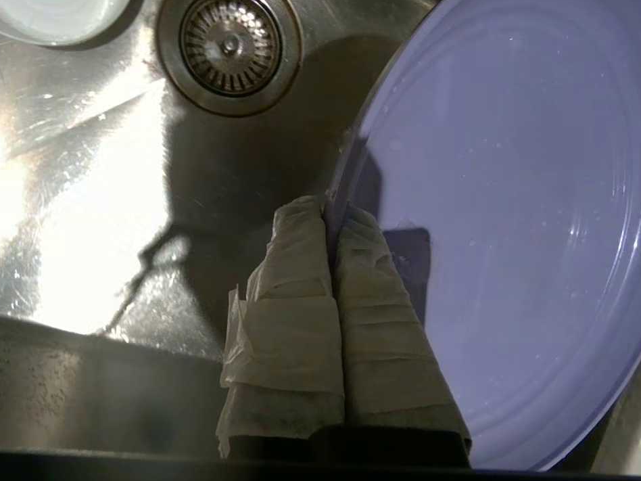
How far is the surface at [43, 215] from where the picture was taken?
It's 31.6 cm away.

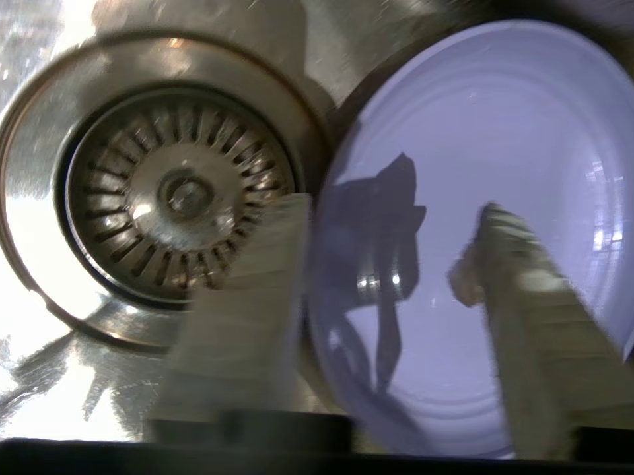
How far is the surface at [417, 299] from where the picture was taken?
It's 20.4 cm away.

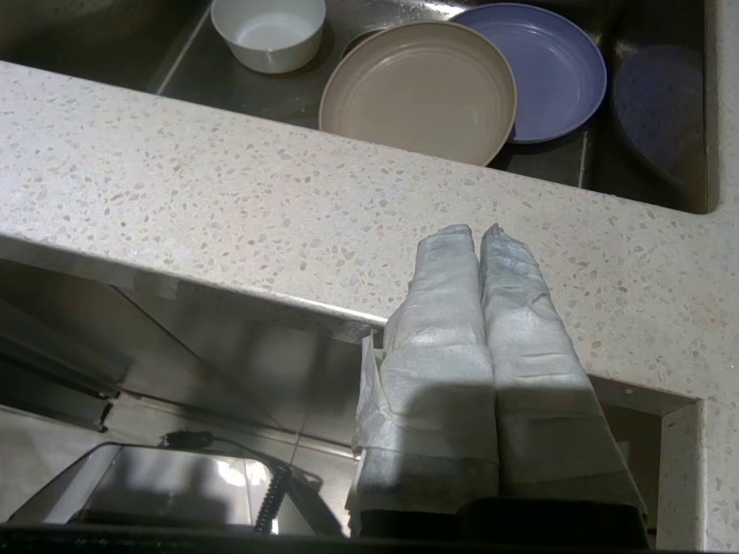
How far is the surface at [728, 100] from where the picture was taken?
It's 30.0 cm away.

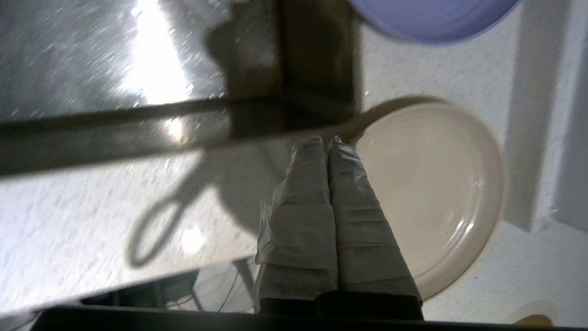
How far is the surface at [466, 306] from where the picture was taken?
It's 36.0 cm away.

